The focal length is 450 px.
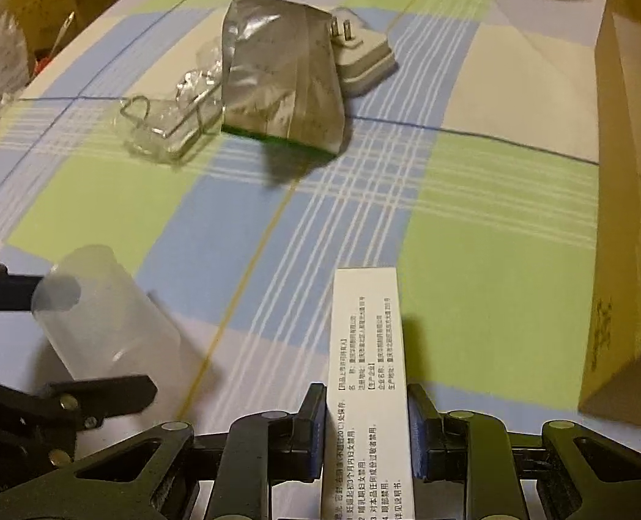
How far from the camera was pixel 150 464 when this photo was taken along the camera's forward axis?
72mm

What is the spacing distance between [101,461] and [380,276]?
0.370 feet

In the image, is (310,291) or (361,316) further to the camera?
(310,291)

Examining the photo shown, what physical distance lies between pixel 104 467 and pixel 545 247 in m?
0.229

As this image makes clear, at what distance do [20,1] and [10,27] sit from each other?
0.311 ft

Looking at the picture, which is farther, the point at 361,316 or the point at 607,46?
the point at 607,46

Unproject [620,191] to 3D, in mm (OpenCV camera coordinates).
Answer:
(145, -36, 187)

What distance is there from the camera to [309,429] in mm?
99

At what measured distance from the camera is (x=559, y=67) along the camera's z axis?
0.320 metres

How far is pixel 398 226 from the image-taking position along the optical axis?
24.8cm

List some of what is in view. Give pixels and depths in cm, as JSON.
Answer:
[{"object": "white plug adapter", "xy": [361, 52], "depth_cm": 30.9}]

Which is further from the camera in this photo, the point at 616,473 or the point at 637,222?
the point at 637,222

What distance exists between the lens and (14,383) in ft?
0.736

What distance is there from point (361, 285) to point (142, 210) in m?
0.190

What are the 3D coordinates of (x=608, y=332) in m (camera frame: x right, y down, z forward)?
(0.119, 0.029, 0.162)

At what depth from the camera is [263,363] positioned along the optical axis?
214 mm

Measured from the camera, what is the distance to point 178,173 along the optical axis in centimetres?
30.2

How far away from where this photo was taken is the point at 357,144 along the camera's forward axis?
29.1 cm
